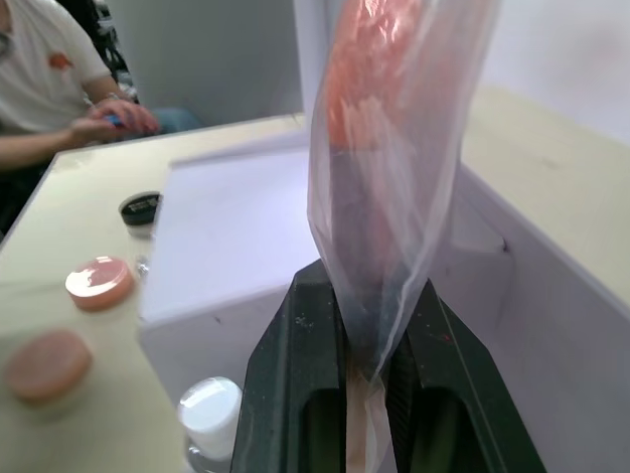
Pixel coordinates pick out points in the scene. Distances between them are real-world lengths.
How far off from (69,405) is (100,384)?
0.022 meters

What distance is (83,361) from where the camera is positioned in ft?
1.012

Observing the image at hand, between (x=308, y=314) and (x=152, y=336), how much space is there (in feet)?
0.500

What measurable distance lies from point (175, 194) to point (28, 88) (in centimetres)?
89.9

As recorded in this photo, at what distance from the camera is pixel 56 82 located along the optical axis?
92.9 cm

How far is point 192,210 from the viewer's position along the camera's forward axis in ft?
0.826

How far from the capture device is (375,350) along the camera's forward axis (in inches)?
2.55

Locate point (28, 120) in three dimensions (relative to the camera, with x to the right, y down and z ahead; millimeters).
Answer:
(-668, -271, 921)

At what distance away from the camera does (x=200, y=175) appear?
11.46 inches

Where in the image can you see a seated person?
(44, 66)

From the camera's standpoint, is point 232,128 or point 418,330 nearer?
point 418,330

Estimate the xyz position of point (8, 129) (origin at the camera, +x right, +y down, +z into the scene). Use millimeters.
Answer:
(-700, -245, 902)

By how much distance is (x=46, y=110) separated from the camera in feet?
3.067

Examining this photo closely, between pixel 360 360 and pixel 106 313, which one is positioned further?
pixel 106 313

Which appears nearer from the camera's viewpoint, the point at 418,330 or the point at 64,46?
the point at 418,330

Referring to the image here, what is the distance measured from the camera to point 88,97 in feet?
3.221

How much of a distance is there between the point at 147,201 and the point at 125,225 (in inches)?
1.61

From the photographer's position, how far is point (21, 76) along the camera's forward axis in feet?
2.921
